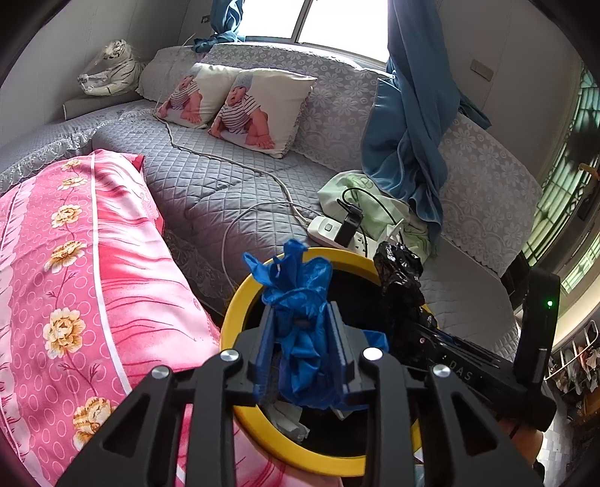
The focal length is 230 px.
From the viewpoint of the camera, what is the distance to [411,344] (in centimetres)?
17.5

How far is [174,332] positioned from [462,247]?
935mm

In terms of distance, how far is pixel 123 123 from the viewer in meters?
0.727

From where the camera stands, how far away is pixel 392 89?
62.0cm

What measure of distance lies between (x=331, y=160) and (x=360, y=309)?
2.318 feet

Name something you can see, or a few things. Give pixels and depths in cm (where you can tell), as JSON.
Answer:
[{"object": "black bag", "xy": [399, 274], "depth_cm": 19.2}, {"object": "blue curtain", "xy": [409, 131], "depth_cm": 61.1}, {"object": "pink floral quilt", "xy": [75, 281]}, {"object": "crumpled blue glove", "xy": [296, 296], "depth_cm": 11.9}, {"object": "yellow-rimmed black bin", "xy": [240, 300], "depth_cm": 21.4}]

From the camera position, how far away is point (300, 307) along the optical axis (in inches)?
4.59

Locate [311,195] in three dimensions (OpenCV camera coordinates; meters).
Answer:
(0.030, -0.165, 0.627)

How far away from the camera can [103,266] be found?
0.161 meters

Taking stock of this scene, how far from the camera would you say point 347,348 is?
8.4cm

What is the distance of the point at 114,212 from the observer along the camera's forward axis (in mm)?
228

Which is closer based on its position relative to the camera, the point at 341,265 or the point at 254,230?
the point at 341,265

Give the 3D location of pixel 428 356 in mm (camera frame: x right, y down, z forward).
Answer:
(101, 80, 149)

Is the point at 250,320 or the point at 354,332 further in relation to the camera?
the point at 250,320

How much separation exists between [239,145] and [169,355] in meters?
0.824

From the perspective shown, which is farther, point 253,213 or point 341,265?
point 253,213

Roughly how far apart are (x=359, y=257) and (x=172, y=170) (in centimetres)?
53.2

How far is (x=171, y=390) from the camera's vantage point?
6.0cm
